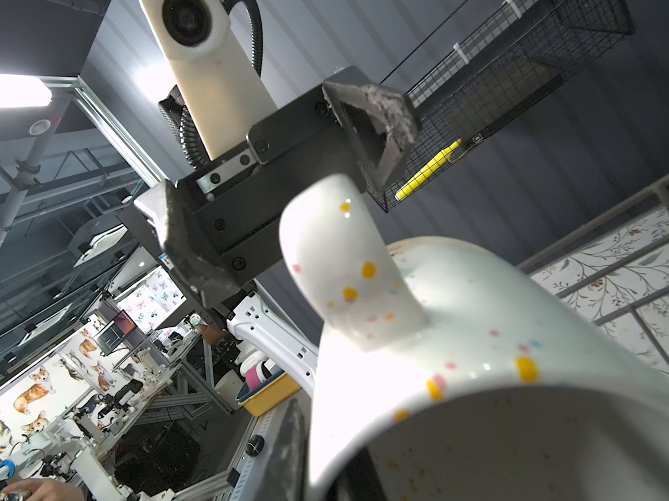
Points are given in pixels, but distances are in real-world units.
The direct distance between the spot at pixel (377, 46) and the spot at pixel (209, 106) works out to 0.502 metres.
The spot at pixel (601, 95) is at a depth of 0.536 metres.
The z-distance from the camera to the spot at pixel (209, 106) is 0.168 metres.
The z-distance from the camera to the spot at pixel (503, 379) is 0.054 metres.
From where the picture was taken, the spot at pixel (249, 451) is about 0.797 metres away.
